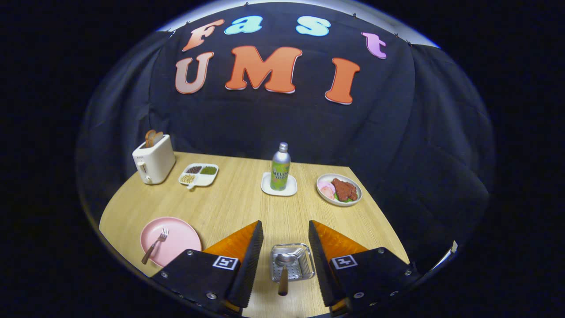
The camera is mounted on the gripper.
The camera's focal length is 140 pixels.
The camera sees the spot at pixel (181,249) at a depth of 23.4 cm.
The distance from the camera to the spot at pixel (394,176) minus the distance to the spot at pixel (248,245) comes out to 60.4 cm.
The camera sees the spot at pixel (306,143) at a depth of 77.6 cm.
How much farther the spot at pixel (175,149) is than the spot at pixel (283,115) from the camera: 17.4 cm.
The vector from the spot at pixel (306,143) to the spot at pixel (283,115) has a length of 21.3 cm.
